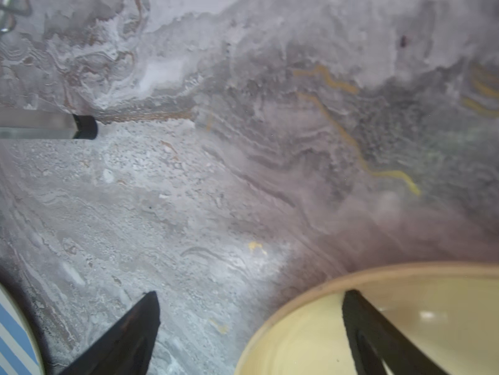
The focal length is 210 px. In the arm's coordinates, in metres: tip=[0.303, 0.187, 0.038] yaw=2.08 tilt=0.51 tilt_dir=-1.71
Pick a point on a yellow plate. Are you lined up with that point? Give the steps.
Yellow plate: at (469, 311)
Spot straight below the gripper: (266, 271)
Error right in the picture ~ 0.085 m
Error up in the picture ~ 0.005 m, after correcting for the viewing angle (in raw pixels, the point is below the landing spot)
Picture right, in the arm's axes = (cos(yaw), sin(yaw)) = (cos(2.08), sin(2.08)) = (-0.487, 0.873)
Picture up, in the arm's axes = (-sin(yaw), cos(yaw)) = (-0.873, -0.487)
Move = error right * picture right + error up * picture up = 0.085 * (-0.487, 0.873) + 0.005 * (-0.873, -0.487) = (-0.046, 0.072) m
Target = tip + move = (0.303, 0.187) + (-0.046, 0.072) = (0.257, 0.259) m
Length of the move = sqrt((-0.046)**2 + 0.072**2) = 0.085 m
Lined up (within 0.02 m)? 0.085 >= 0.02, so no
